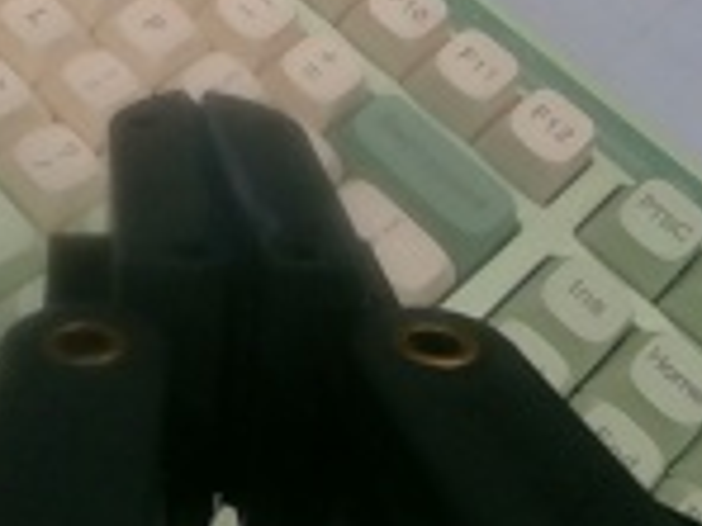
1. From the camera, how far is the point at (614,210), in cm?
21.3 cm
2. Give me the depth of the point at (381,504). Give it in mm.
72 mm
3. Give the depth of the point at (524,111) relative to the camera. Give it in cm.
21.5 cm
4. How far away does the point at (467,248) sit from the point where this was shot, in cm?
19.9 cm
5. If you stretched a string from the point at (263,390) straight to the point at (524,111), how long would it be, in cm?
14.4 cm
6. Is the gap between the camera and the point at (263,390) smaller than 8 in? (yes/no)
yes
